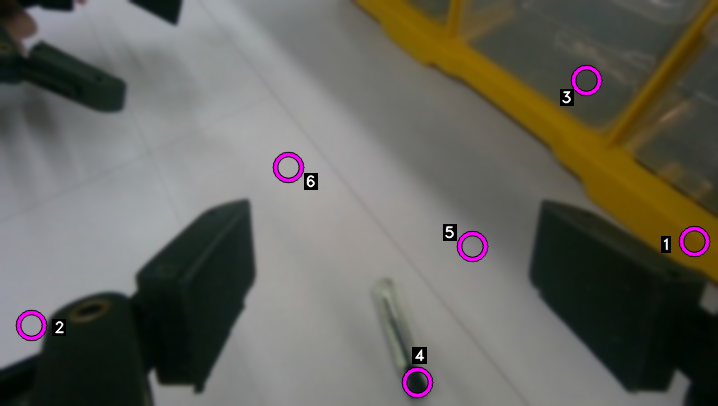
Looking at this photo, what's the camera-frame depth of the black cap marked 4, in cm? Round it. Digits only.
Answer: 15
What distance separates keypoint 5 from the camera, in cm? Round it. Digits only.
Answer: 19
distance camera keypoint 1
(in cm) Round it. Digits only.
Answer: 16
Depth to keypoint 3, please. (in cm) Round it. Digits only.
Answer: 18
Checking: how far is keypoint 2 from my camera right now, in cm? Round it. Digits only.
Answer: 18
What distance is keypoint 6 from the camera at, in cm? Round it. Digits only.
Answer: 23
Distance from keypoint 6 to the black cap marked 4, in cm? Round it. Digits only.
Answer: 14
